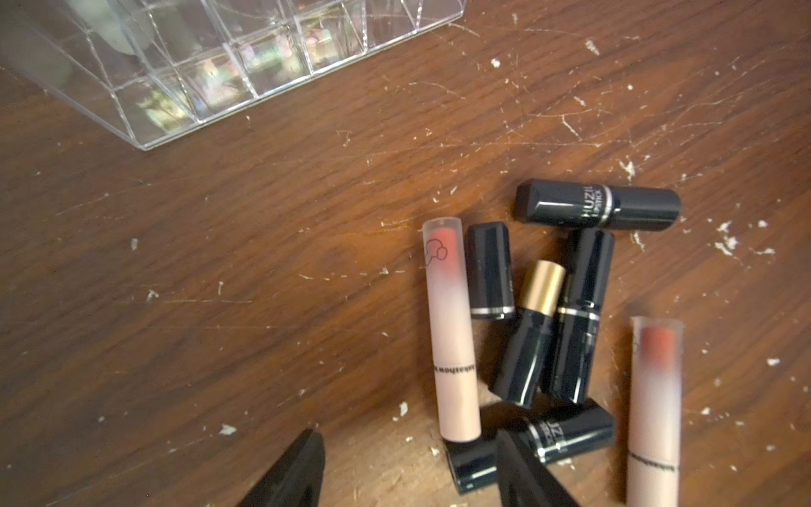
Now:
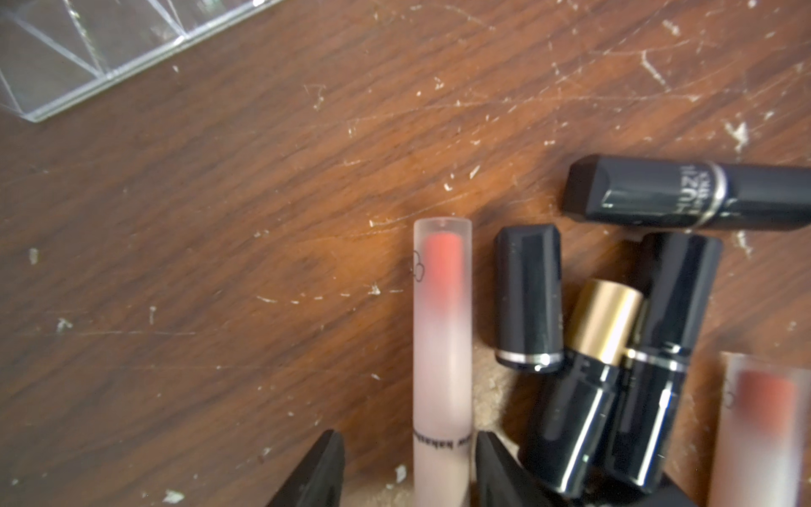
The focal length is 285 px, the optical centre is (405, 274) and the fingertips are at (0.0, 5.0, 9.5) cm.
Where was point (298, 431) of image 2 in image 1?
[326, 376]
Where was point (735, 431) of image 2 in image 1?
[641, 369]
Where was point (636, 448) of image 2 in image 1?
[569, 376]
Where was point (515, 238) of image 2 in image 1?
[480, 231]
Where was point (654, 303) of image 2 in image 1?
[576, 276]
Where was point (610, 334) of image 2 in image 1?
[547, 296]
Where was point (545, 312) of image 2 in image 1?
[500, 279]
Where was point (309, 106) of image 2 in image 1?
[340, 144]
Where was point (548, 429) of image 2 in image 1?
[509, 361]
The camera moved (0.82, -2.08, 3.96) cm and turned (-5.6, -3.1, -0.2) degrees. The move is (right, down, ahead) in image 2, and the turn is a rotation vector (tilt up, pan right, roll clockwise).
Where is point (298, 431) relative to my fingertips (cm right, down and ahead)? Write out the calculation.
In image 1: (326, 376)
Lens distortion: small
Corrected for the turn = (326, 376) rotated by (5.6, 3.1, 0.2) degrees = (344, 344)
Parallax in y = 344 − 431 = -87 px
Pixels from centre = 344 − 274 = 70 px
Depth = (focal length × move down − pixels from centre × move ahead) ÷ parallax = (285 × (-2.08) − 70 × 3.96) ÷ (-87) = (-592.8 − 277.2) ÷ (-87) = -870 ÷ (-87) = 10.0 cm
Right of the camera ≈ -3.8 cm
Down from the camera ≈ 5.1 cm
From the fingertips = (right, down, depth) − fingertips = (-3.8, 5.1, 10.0) − (0.0, 5.0, 9.5) = (-3.8, 0.1, 0.5) cm
Between the fingers? maybe
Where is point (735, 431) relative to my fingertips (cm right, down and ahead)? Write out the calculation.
In image 1: (641, 369)
Lens distortion: small
Corrected for the turn = (641, 369) rotated by (5.6, 3.1, 0.2) degrees = (661, 343)
Parallax in y = 343 − 431 = -88 px
Pixels from centre = 343 − 274 = 69 px
Depth = (focal length × move down − pixels from centre × move ahead) ÷ parallax = (285 × (-2.08) − 69 × 3.96) ÷ (-88) = (-592.8 − 273.24) ÷ (-88) = -866.04 ÷ (-88) = 9.8 cm
Right of the camera ≈ 11.5 cm
Down from the camera ≈ 5.0 cm
From the fingertips = (right, down, depth) − fingertips = (11.5, 5.0, 9.8) − (0.0, 5.0, 9.5) = (11.5, 0.0, 0.3) cm
Between the fingers? no
